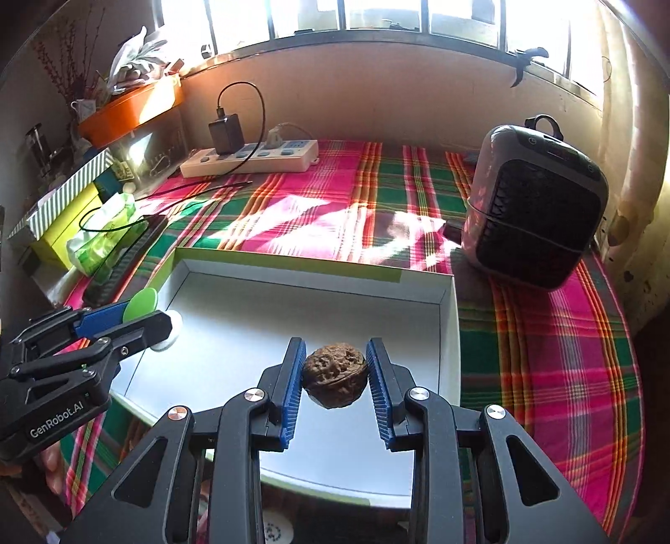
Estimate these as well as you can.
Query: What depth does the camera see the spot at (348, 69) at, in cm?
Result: About 33.5cm from the camera.
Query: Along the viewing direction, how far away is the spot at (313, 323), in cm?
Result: Somewhere near 18.9cm.
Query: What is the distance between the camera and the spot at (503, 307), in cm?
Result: Somewhere near 18.4cm.
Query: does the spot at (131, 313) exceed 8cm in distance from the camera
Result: yes
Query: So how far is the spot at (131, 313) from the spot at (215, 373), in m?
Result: 0.075m
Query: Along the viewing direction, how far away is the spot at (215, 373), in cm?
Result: Its depth is about 16.7cm.
